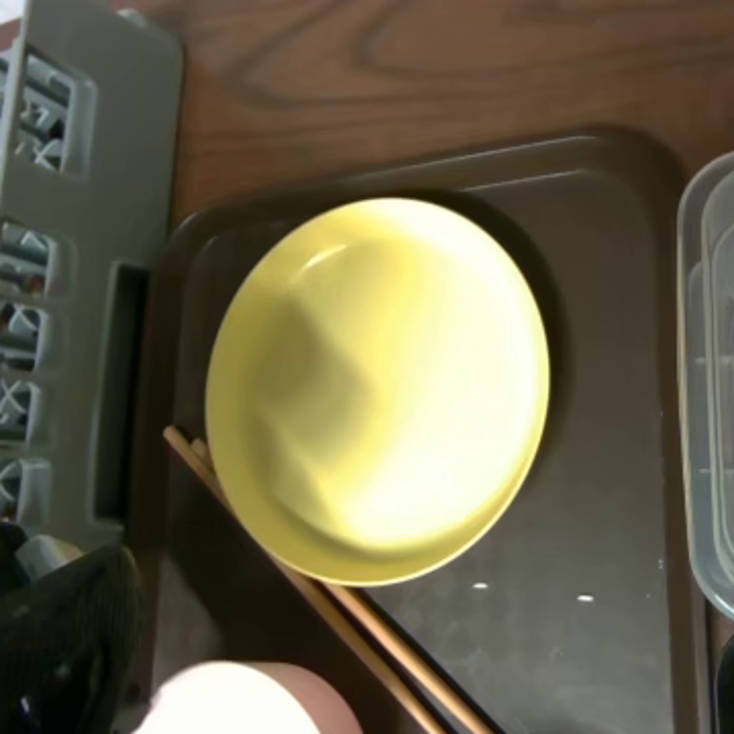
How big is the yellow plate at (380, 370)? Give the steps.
True span ≈ 18.6 cm
Edges: (377, 200), (377, 584)
Apparent span = 584 − 200 = 384 px
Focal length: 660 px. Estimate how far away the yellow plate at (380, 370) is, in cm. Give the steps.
Distance from the camera = focal length × true span / apparent span = 660 × 18.6 / 384 = 32.0 cm
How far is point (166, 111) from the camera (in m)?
0.420
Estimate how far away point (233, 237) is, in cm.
38.9
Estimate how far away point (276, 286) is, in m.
0.356
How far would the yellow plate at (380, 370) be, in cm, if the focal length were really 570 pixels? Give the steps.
Distance from the camera = focal length × true span / apparent span = 570 × 18.6 / 384 = 27.6 cm
